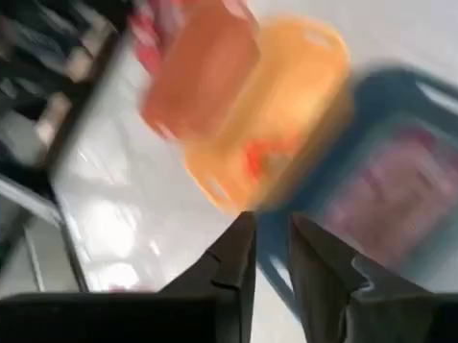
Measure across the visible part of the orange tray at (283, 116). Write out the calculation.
Actual size ≈ 15.5 cm
Edge pixels: (216, 204), (332, 30)
Size in the image = √((332 - 216)² + (204 - 30)²) = 209 px
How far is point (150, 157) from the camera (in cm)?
42.9
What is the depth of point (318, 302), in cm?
7.6
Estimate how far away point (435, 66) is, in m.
0.229
